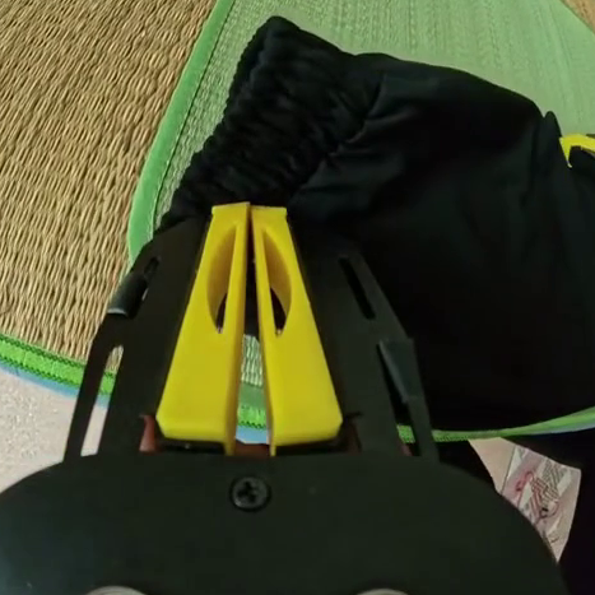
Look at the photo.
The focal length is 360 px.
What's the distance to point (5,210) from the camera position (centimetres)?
25.0 cm
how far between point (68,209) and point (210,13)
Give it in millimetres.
286 mm
